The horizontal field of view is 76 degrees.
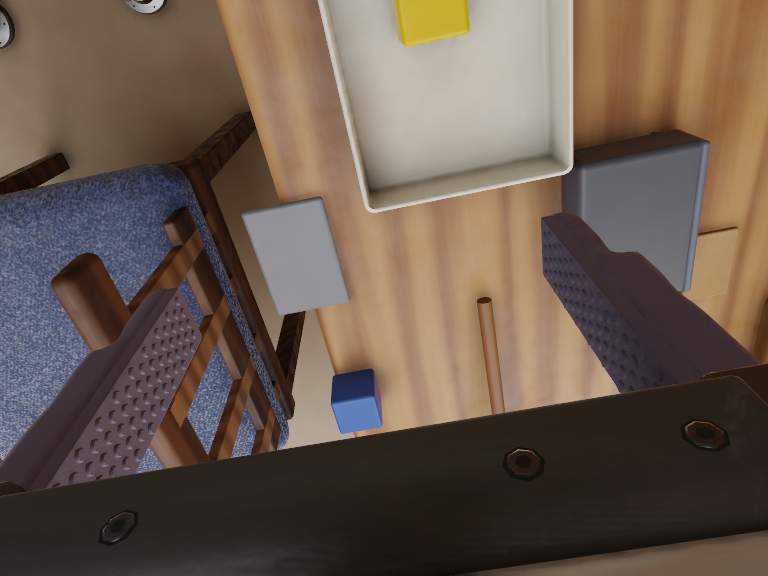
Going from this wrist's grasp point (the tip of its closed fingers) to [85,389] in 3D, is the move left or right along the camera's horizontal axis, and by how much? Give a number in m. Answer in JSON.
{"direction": "left", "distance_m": 0.061}

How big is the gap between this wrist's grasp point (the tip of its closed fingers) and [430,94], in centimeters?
32.0

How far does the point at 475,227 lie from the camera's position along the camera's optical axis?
1.610 ft

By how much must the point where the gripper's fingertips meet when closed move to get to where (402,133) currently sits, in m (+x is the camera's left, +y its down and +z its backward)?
(-0.023, -0.136, -0.285)

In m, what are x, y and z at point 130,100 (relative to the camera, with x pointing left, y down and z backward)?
(0.571, -0.422, -1.103)

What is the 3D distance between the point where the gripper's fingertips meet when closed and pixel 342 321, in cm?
39.1

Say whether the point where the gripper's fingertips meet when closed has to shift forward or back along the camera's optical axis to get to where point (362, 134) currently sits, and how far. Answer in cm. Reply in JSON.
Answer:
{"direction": "forward", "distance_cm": 28.4}

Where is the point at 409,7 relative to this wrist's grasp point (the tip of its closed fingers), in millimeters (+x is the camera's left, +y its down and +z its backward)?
(-25, -196, -193)

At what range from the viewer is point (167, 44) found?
1.05 m

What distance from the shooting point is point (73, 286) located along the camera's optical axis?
0.42 metres

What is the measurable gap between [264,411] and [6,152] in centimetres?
92.2

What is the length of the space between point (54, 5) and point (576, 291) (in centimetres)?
128.4

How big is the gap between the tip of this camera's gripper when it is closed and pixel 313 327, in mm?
1298

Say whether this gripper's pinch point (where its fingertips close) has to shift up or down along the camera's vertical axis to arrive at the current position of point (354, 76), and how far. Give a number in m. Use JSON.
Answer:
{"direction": "up", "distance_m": 0.176}

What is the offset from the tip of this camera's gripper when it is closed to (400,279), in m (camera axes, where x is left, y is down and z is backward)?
(-0.024, -0.006, -0.364)

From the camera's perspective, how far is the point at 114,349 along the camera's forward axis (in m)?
0.12

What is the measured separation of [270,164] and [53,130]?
97.1 centimetres

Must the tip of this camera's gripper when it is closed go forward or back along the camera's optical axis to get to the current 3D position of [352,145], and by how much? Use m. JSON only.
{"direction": "forward", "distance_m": 0.243}

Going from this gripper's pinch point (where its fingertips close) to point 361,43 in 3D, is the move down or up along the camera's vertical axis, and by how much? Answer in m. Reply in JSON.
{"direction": "up", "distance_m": 0.198}

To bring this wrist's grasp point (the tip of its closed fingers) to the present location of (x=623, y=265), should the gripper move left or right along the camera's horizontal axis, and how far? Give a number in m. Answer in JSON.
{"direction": "right", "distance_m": 0.061}
